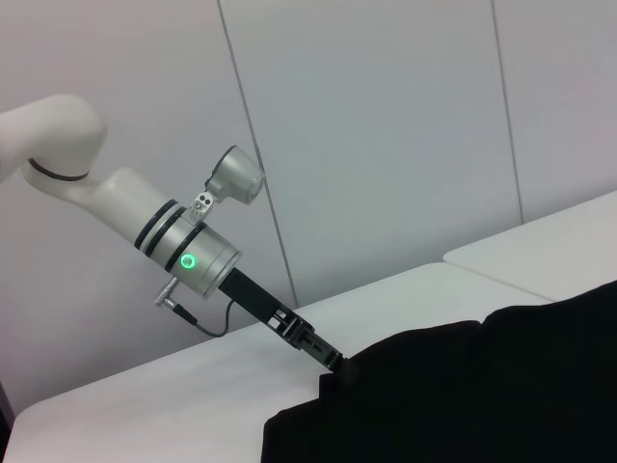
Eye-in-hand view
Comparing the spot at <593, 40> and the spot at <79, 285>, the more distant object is the spot at <593, 40>.
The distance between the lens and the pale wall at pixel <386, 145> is 0.852 metres.
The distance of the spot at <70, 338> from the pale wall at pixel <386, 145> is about 0.509 metres.
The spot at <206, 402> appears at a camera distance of 0.603 metres.
